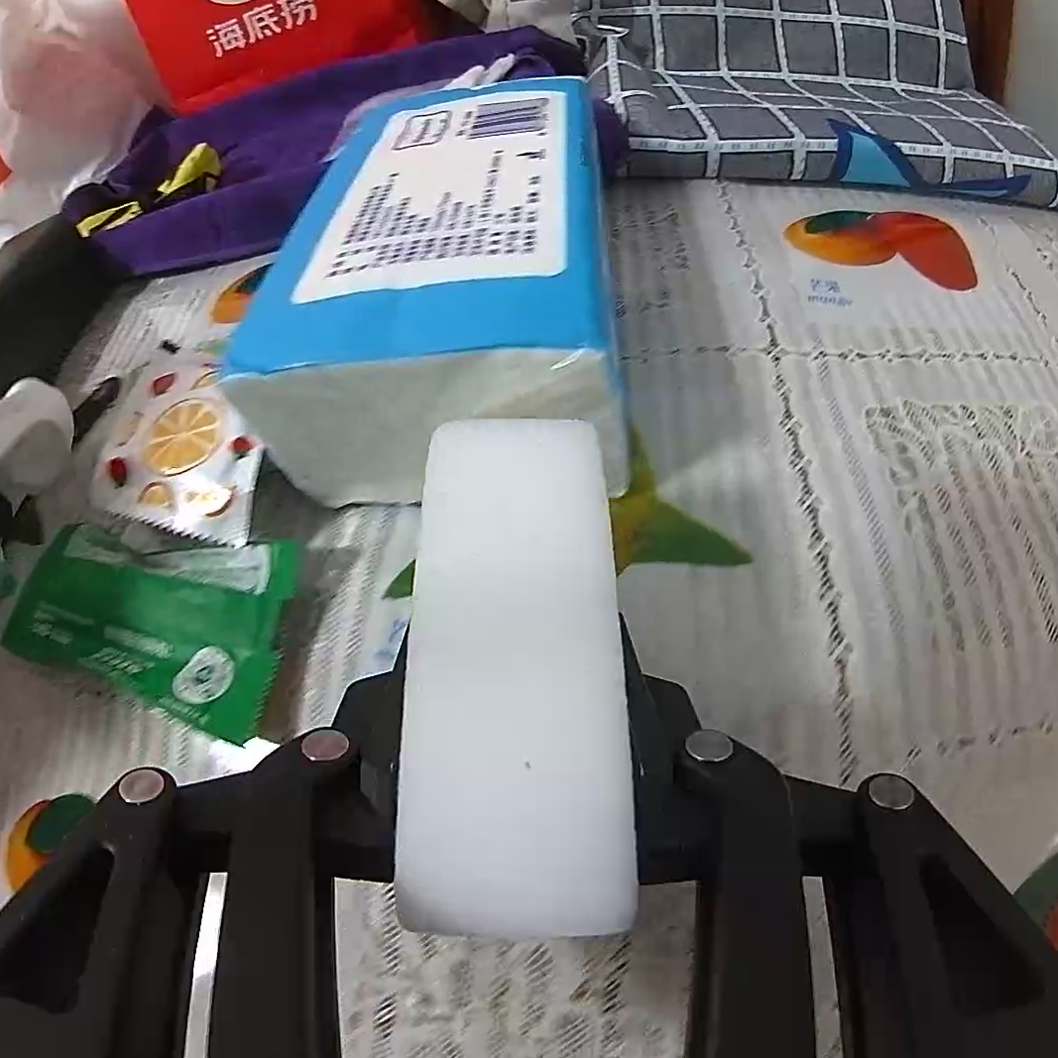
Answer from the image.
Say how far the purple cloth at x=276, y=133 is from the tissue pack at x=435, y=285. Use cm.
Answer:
36.9
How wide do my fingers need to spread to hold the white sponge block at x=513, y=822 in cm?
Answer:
3.0
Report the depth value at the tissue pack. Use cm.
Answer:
12.6
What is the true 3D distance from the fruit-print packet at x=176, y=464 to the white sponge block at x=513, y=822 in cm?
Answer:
14.0
